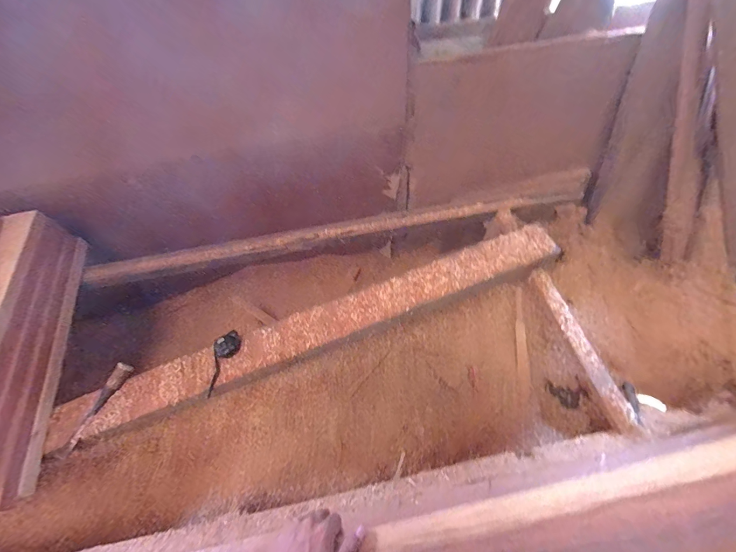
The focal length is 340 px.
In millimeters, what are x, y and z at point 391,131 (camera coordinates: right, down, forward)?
(87, -522, 1240)

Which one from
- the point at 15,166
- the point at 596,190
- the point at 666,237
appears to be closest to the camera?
the point at 15,166

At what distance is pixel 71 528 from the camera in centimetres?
102.3

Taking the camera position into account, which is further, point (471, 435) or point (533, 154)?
point (533, 154)

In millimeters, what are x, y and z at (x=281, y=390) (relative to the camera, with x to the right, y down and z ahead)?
(-258, 340, 1021)

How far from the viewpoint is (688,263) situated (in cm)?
117.3

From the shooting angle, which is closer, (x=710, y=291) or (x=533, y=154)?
(x=710, y=291)

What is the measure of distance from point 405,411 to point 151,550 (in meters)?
0.71

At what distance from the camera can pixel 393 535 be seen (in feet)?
1.59

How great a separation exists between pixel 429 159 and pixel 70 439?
4.598ft

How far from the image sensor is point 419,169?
136.0 centimetres

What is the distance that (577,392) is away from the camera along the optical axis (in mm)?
1074

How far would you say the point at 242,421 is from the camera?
3.273 ft

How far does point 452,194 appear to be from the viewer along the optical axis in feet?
4.72

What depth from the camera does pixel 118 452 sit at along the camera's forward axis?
1.12 metres

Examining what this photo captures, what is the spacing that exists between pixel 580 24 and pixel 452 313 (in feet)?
3.41

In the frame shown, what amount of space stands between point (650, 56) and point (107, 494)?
225.3 cm

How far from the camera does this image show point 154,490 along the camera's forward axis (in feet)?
3.41

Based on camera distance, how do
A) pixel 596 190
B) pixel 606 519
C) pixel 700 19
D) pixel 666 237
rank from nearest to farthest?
1. pixel 606 519
2. pixel 700 19
3. pixel 666 237
4. pixel 596 190

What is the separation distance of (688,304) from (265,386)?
1.34m

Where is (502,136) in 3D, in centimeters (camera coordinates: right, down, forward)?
(52.2, -54.1, 132.8)

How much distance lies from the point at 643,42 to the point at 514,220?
29.06 inches

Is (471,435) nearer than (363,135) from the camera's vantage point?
Yes
